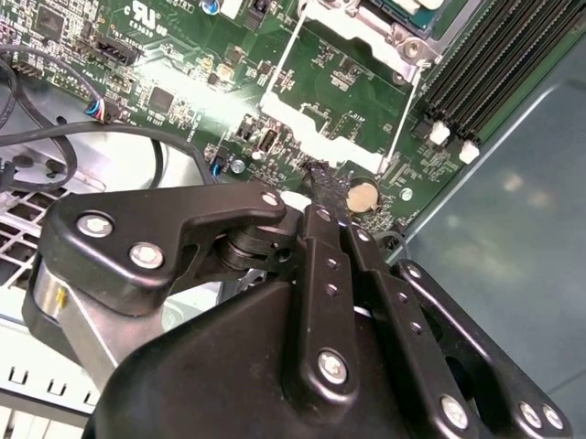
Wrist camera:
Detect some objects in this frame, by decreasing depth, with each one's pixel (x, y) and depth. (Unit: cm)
- gray cable: [379, 237]; 21.9 cm
- gray cable: [175, 141]; 19.1 cm
- gray cable: [65, 147]; 19.0 cm
- green motherboard: [201, 73]; 18.2 cm
- black memory slot: [505, 63]; 17.6 cm
- black memory slot: [464, 57]; 17.5 cm
- gray cable: [93, 91]; 17.1 cm
- black memory slot: [517, 21]; 16.7 cm
- black memory slot: [573, 16]; 16.5 cm

